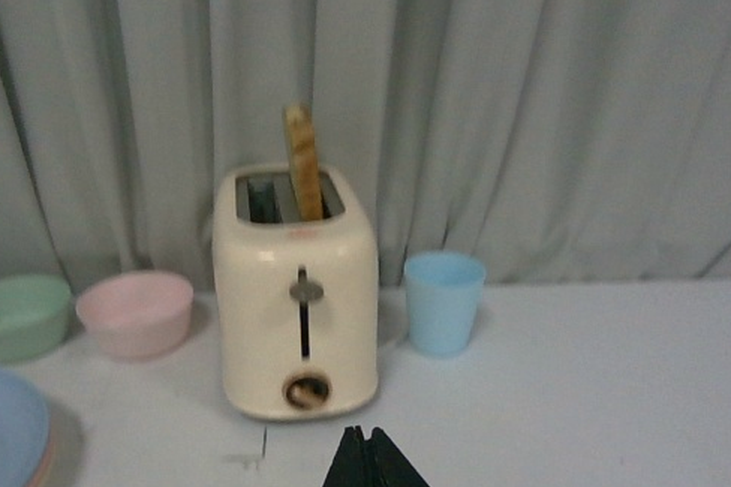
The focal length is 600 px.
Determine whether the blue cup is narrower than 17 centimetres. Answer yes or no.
Yes
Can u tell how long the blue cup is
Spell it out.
Ten centimetres
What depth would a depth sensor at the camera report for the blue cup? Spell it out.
Fifty-six centimetres
